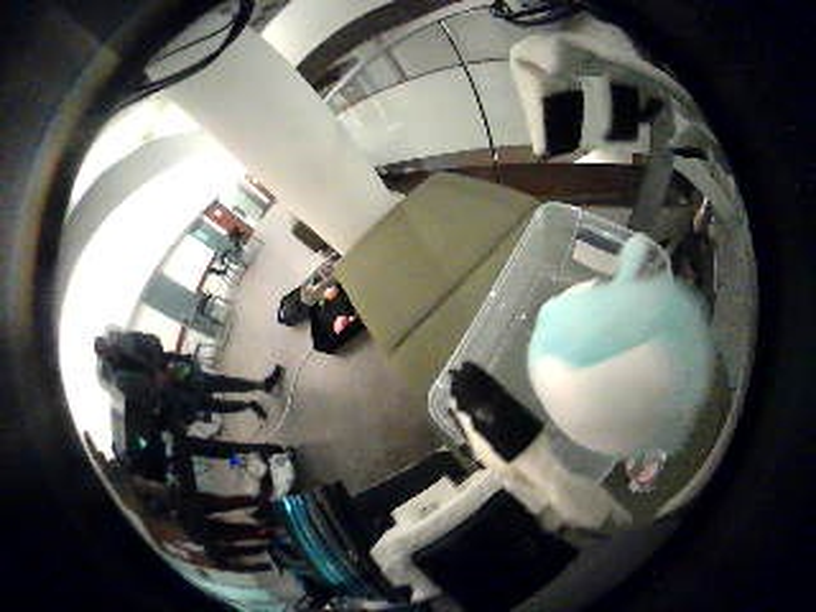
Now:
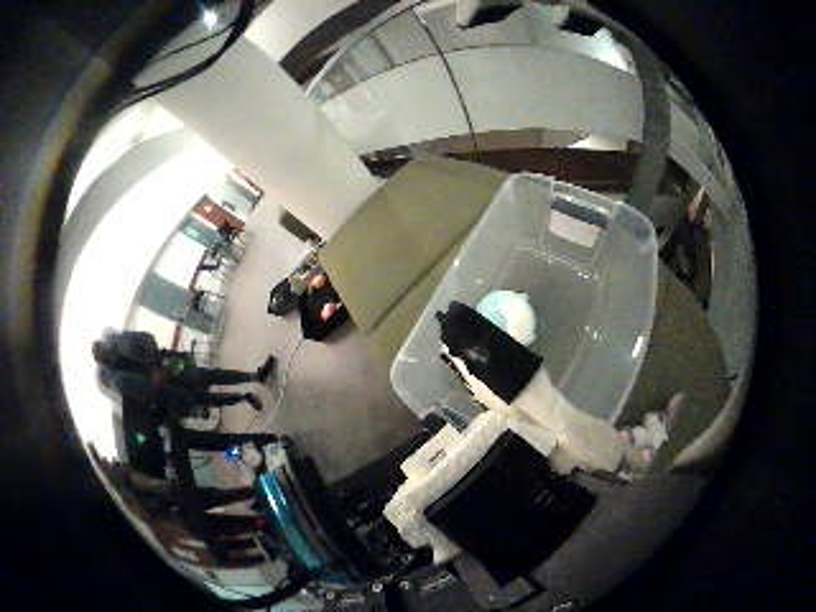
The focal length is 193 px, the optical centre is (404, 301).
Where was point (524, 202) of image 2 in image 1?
[551, 233]
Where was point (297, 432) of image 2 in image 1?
[303, 443]
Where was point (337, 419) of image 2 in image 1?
[347, 433]
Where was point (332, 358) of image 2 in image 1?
[344, 371]
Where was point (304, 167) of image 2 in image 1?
[323, 180]
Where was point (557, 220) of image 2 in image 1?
[580, 249]
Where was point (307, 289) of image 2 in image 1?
[319, 300]
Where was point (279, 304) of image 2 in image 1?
[289, 314]
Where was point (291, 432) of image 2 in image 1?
[298, 443]
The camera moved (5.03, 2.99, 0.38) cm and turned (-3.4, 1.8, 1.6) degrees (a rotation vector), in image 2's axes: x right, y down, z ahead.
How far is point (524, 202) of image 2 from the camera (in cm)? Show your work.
Same point in image 1: (551, 233)
Lens distortion: too large to triangulate
Depth ≈ 34.0 cm
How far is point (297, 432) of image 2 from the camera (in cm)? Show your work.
Same point in image 1: (303, 443)
Lens distortion: too large to triangulate
Depth ≈ 115.4 cm
